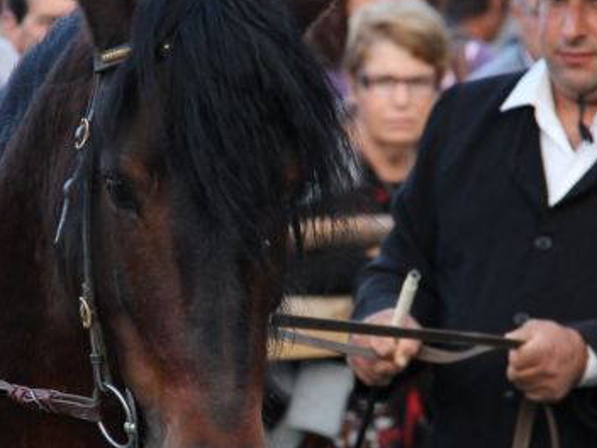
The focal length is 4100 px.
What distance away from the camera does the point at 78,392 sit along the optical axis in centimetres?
711

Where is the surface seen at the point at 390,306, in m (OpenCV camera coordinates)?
(0.21, 0.19, 9.42)

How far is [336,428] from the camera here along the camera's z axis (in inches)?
478

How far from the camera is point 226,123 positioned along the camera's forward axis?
20.6 feet

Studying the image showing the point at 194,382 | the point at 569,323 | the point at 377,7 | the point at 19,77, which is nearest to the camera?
the point at 194,382

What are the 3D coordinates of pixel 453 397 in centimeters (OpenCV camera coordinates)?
(35, 40, 933)

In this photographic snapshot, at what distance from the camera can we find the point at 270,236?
640cm

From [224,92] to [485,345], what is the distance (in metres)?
2.28

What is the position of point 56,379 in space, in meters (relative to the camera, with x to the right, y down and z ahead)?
(-0.42, 0.27, 7.16)

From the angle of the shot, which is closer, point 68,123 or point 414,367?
point 68,123

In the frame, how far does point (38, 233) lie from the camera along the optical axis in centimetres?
718

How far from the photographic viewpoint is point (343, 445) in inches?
485

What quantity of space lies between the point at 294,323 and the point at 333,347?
1.40 meters

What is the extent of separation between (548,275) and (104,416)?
7.59 ft

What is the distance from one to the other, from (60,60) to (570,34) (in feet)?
7.11

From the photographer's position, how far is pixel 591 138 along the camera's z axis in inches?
358

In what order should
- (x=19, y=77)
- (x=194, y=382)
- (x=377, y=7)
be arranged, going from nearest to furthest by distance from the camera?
(x=194, y=382)
(x=19, y=77)
(x=377, y=7)

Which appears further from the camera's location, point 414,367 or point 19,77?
point 414,367

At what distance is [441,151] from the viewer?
962 cm

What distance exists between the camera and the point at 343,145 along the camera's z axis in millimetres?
6753

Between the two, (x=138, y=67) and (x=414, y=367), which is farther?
(x=414, y=367)

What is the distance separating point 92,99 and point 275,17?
14.3 inches

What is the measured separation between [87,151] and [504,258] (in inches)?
105
